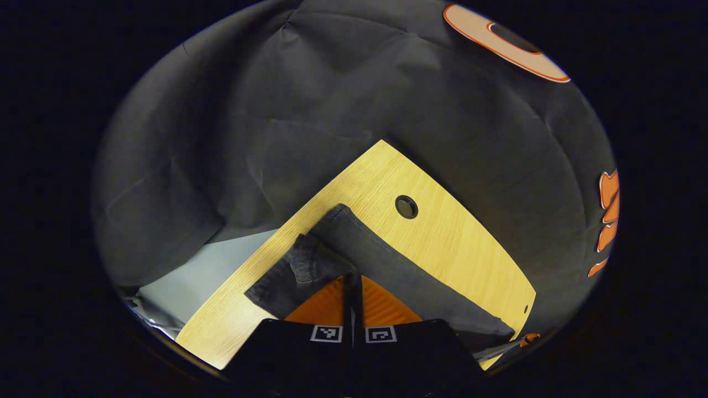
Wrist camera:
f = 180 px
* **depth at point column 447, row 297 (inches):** 10.7
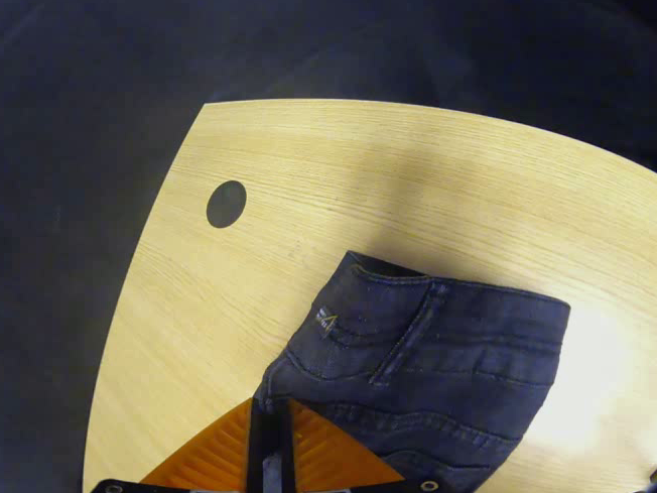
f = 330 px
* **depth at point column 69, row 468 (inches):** 12.2
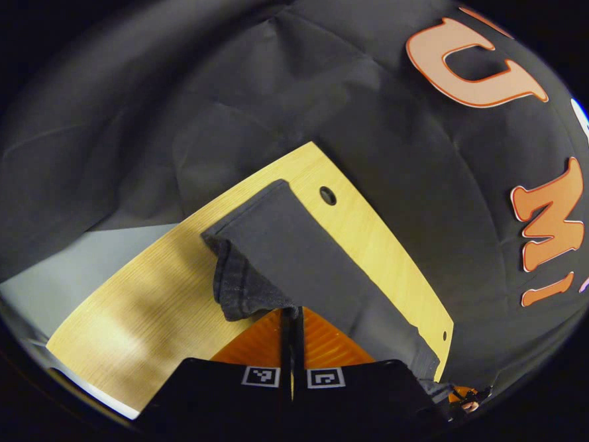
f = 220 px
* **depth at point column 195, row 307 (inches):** 8.5
